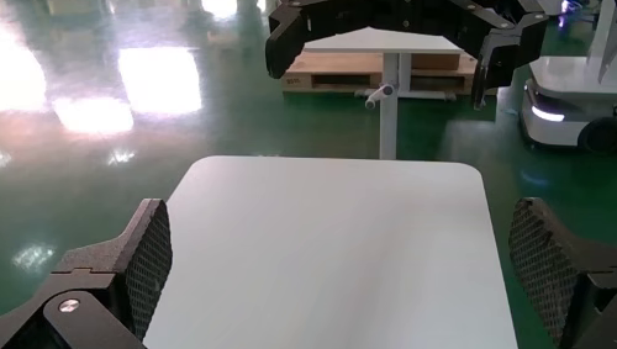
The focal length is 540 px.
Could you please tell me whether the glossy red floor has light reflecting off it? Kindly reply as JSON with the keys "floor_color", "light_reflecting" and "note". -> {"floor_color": "green", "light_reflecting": true, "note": "The floor is green, not red."}
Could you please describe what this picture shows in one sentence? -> A robot's black gripper fingers frame an empty white tabletop with rounded corners, with a shiny green floor, another white-topped table, a wooden pallet and part of a white wheeled machine behind it.
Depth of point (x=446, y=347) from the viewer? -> 69.7 centimetres
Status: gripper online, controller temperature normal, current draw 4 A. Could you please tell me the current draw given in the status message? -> The current draw is 4 A.
